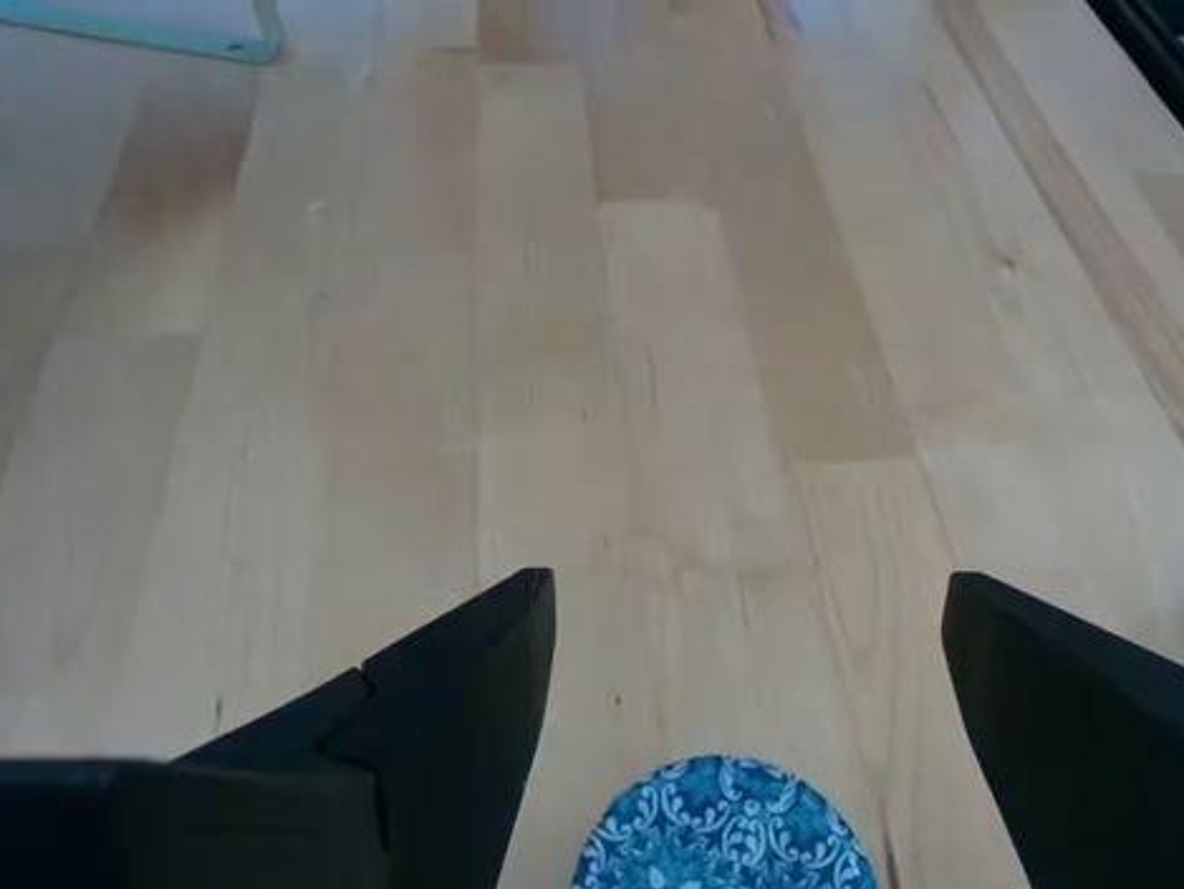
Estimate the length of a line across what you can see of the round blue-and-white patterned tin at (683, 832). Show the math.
True size ≈ 5.4 cm
Edge pixels: (591, 832), (852, 832)
Apparent size = 852 - 591 = 261 px
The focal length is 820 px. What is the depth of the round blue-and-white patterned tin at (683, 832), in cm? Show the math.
Distance from the camera = focal length · true size / apparent size = 820 · 5.4 / 261 = 17.0 cm
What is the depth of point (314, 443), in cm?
26.0
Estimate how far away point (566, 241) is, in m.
0.32
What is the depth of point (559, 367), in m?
0.28
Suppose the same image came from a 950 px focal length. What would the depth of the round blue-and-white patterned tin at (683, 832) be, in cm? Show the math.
Distance from the camera = focal length · true size / apparent size = 950 · 5.4 / 261 = 19.7 cm
